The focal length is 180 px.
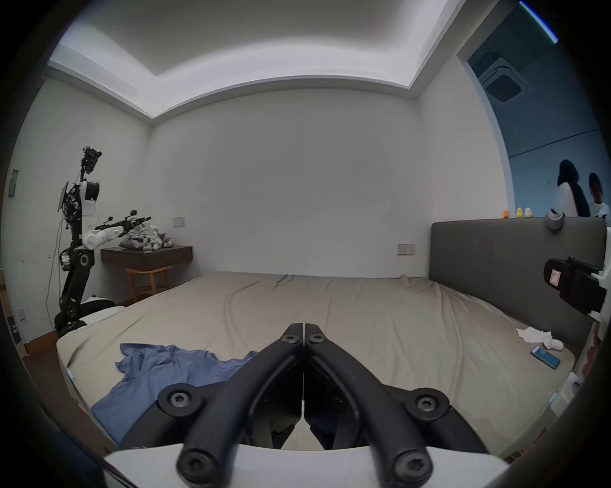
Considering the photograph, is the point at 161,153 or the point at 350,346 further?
the point at 161,153

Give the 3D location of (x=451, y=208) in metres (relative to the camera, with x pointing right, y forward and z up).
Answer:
(1.161, 1.129, 0.289)

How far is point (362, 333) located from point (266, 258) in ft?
3.51

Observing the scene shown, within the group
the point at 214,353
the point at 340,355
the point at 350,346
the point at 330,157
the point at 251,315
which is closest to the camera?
the point at 340,355

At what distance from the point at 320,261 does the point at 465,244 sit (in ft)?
3.68

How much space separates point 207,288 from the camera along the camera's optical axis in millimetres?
1091

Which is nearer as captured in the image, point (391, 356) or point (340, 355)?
point (340, 355)

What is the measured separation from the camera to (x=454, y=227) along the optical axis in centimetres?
103.3

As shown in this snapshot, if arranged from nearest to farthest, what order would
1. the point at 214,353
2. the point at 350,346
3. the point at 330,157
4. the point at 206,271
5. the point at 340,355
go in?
the point at 340,355 < the point at 214,353 < the point at 350,346 < the point at 330,157 < the point at 206,271

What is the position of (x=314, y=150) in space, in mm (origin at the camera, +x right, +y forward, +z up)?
(74, 1417, 812)

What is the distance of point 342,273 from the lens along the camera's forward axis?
148.5cm

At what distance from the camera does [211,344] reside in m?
0.51

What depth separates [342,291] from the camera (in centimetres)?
113.7

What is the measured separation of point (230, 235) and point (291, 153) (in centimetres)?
89.3

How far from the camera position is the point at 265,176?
4.795 ft

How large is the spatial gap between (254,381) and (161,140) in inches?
103.09

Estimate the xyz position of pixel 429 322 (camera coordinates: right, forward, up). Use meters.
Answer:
(0.555, 0.644, -0.350)

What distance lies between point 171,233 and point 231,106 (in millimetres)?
1472

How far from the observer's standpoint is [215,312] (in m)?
0.76

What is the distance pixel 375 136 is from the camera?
136.8 cm

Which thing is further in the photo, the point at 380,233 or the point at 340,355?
the point at 380,233

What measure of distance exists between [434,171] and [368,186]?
68.2cm

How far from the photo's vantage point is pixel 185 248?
1.47 metres
